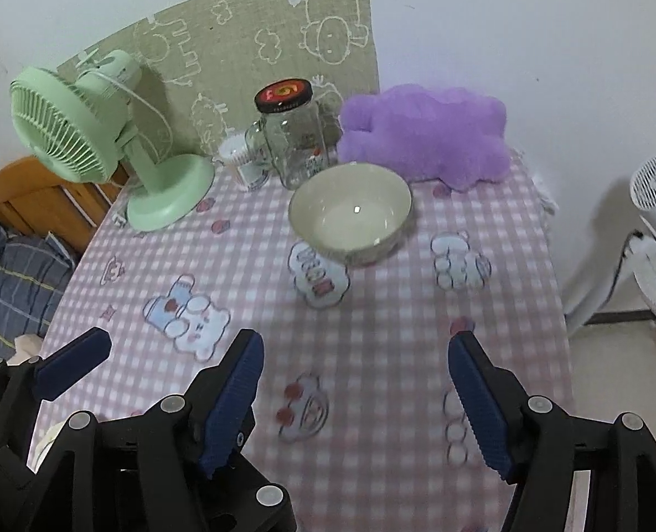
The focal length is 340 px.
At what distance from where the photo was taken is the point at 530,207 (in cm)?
37.6

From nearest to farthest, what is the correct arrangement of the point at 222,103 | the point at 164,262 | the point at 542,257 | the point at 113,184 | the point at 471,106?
the point at 542,257 < the point at 471,106 < the point at 164,262 < the point at 222,103 < the point at 113,184

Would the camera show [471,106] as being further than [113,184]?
No

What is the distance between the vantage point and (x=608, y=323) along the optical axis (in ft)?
2.950

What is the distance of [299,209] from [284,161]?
97 mm

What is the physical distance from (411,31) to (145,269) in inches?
19.20

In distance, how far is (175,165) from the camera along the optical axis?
0.546 m

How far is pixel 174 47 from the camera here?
15.93 inches

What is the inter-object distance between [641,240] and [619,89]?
0.237 m

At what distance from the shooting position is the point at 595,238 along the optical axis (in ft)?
1.898

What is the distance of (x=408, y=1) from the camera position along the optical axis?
31.7 cm

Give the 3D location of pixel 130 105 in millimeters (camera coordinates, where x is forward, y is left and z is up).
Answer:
(498, 367, 284)

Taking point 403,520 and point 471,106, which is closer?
point 403,520

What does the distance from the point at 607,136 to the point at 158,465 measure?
640 mm

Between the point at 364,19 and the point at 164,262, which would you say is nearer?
the point at 364,19

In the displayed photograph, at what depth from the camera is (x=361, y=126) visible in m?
0.430

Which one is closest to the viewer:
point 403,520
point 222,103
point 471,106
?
point 403,520

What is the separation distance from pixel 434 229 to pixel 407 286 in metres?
0.083

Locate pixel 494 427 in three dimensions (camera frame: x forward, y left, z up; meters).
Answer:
(0.072, -0.041, -0.042)

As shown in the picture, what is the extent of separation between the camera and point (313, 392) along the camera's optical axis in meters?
0.307

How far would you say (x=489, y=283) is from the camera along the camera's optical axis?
0.332 metres

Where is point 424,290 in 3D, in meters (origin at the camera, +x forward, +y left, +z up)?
(0.345, -0.100, -0.026)

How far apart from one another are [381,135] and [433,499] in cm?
40.8
